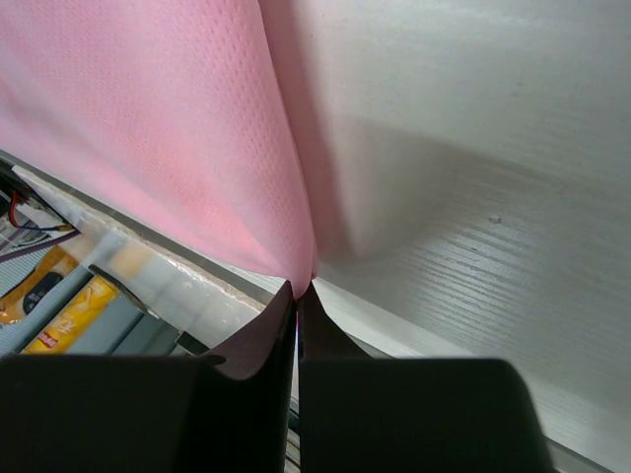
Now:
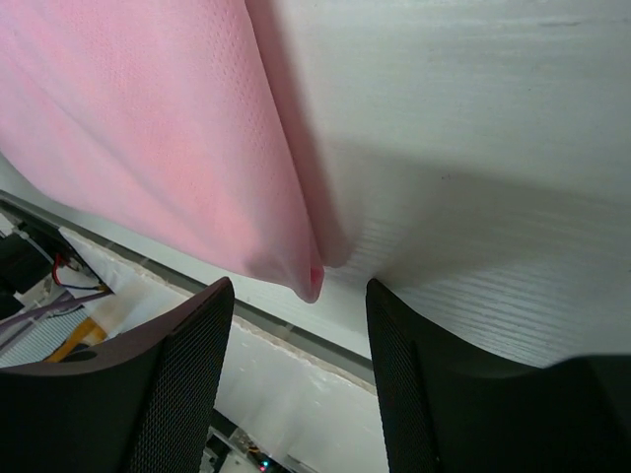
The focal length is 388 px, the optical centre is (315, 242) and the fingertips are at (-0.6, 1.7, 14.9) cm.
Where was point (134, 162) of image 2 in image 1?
[94, 136]
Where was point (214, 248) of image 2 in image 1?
[196, 237]
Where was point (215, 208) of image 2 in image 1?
[203, 204]
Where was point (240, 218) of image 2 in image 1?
[237, 226]
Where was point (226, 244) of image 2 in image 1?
[218, 242]
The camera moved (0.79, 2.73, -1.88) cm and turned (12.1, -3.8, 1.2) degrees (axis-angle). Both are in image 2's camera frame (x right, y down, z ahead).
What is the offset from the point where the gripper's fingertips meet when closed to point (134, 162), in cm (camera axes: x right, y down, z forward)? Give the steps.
Match in image 1: (94, 136)
Lens distortion: small
With the camera's turn undone = (94, 136) rotated by (-12.1, 3.8, -1.2) degrees = (132, 227)
Parallax in y = 227 - 162 = 65 px
Pixels from centre = 227 - 242 = -15 px
Depth = (focal length * move down - pixels from centre * move ahead) / parallax = (388 * 2.73 - (-15) * (-1.88)) / 65 = (1059.24 - 28.2) / 65 = 1031.04 / 65 = 15.9 cm
Right of the camera = (x - centre x) * depth / focal length = (134 - 315) * 15.9 / 388 = -7.4 cm
Down from the camera = (y - centre y) * depth / focal length = (162 - 242) * 15.9 / 388 = -3.3 cm
From the fingertips = (right, down, depth) - fingertips = (-7.4, -3.3, 15.9) - (-0.6, 1.7, 14.9) = (-6.8, -5.0, 1.0) cm
Between the fingers? no
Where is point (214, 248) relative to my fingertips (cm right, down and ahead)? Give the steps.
Match in image 1: (196, 237)
Lens distortion: small
With the camera's turn undone = (196, 237) rotated by (-12.1, 3.8, -1.2) degrees = (222, 322)
Parallax in y = 322 - 248 = 74 px
Pixels from centre = 322 - 242 = 80 px
Depth = (focal length * move down - pixels from centre * move ahead) / parallax = (388 * 2.73 - 80 * (-1.88)) / 74 = (1059.24 - (-150.4)) / 74 = 1209.64 / 74 = 16.3 cm
Right of the camera = (x - centre x) * depth / focal length = (214 - 315) * 16.3 / 388 = -4.2 cm
Down from the camera = (y - centre y) * depth / focal length = (248 - 242) * 16.3 / 388 = 0.3 cm
From the fingertips = (right, down, depth) - fingertips = (-4.2, 0.3, 16.3) - (-0.6, 1.7, 14.9) = (-3.6, -1.4, 1.4) cm
Between the fingers? no
